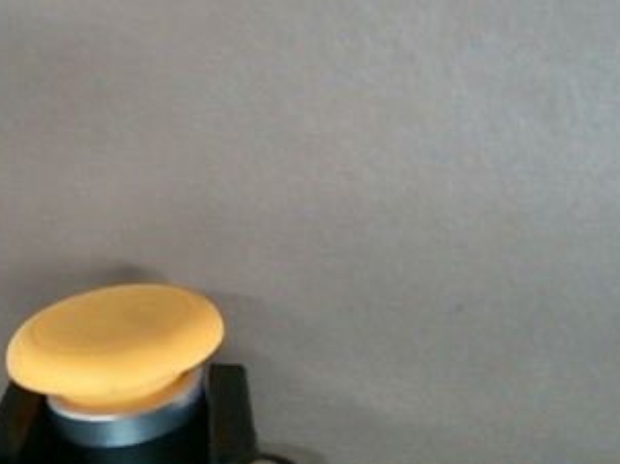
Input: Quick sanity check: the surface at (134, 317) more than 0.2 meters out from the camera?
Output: No.
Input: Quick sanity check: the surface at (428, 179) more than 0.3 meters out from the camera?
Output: No.
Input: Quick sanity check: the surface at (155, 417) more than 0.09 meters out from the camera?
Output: Yes.
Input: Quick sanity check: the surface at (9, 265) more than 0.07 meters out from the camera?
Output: Yes.
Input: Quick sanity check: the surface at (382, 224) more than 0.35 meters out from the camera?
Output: No.
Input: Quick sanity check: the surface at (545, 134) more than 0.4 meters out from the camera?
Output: No.
